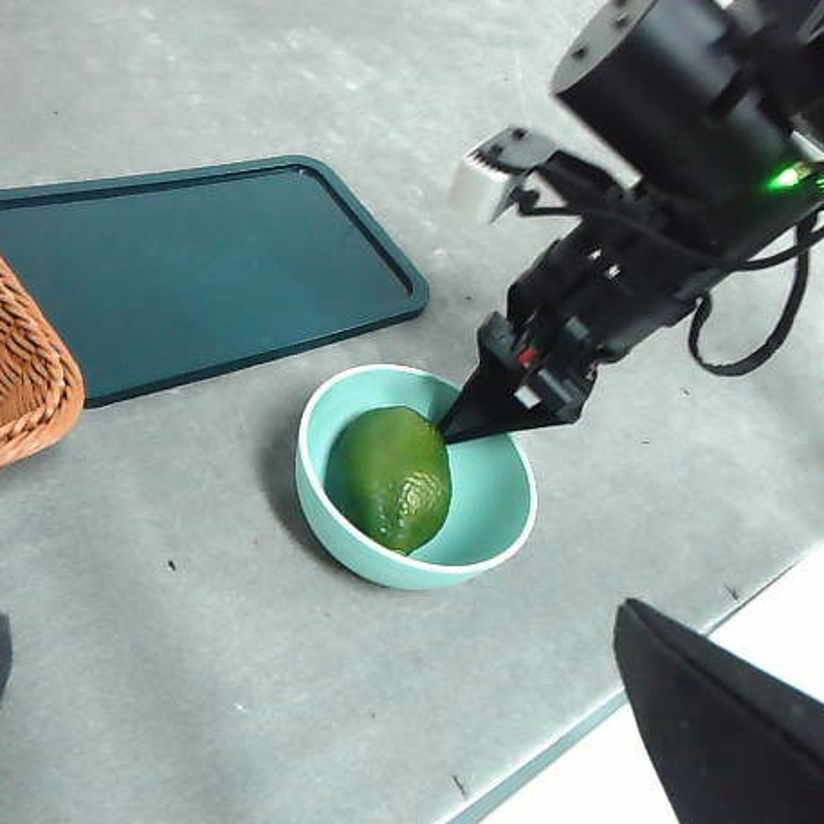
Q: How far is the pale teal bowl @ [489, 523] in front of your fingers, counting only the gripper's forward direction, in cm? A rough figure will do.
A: The pale teal bowl @ [489, 523] is 26 centimetres ahead.
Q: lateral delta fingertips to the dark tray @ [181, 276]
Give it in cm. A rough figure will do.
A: It's 8 centimetres to the left.
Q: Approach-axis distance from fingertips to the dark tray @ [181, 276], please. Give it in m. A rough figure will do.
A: The dark tray @ [181, 276]: 0.39 metres.
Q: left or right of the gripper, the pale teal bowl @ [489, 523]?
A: I'd say right.
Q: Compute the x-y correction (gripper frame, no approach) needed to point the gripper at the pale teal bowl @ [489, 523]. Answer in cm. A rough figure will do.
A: Aligning the claw with the pale teal bowl @ [489, 523] in the gripper's frame takes 9 centimetres to the right and 12 centimetres down.
